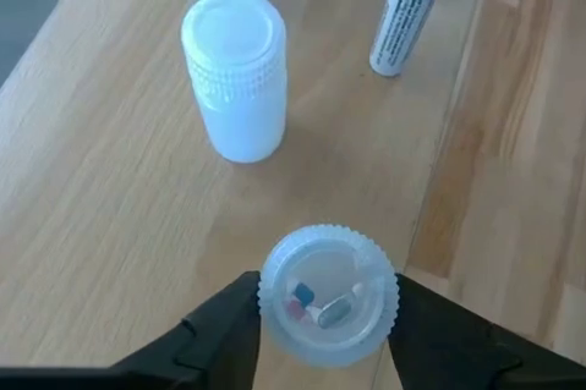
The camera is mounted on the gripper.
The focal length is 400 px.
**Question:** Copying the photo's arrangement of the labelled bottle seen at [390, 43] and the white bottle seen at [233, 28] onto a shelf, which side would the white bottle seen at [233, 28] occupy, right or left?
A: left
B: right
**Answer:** A

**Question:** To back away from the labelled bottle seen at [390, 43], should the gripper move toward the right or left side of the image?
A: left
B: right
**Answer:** A

